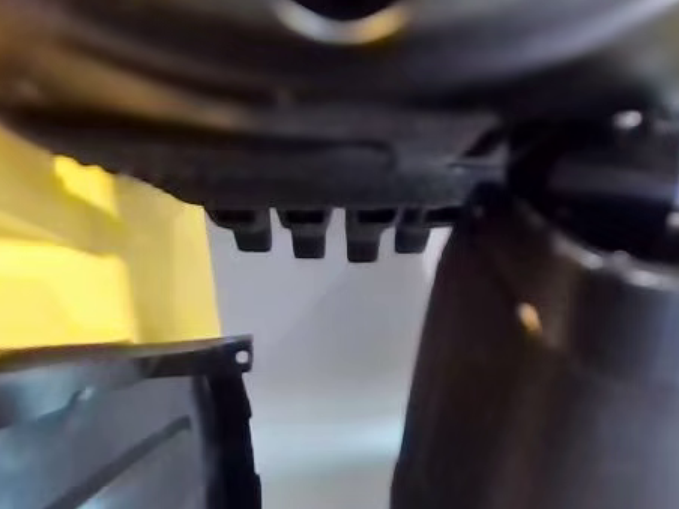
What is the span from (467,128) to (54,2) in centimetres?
4.3

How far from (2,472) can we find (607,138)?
0.122 m

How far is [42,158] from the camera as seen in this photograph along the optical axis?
154 millimetres

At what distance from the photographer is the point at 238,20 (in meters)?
0.046

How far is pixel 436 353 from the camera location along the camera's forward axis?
69 millimetres

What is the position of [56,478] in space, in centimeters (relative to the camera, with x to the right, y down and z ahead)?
(-6.9, 5.4, 10.5)

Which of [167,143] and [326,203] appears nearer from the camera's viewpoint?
[167,143]

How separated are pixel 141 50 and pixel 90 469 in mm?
115

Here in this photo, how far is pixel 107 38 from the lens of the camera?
4.6 cm

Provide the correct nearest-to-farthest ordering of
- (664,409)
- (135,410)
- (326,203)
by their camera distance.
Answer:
(664,409) < (326,203) < (135,410)

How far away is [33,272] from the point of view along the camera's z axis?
0.136 meters

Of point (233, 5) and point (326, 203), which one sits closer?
point (233, 5)

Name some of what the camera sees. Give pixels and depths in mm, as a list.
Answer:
- housing (72, 497): 110 mm

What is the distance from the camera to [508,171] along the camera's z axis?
2.32 inches

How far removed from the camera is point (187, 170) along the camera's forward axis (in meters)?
0.063

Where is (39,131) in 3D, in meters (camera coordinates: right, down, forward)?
(-0.035, -0.014, 0.055)

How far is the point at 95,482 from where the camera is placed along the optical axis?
118mm
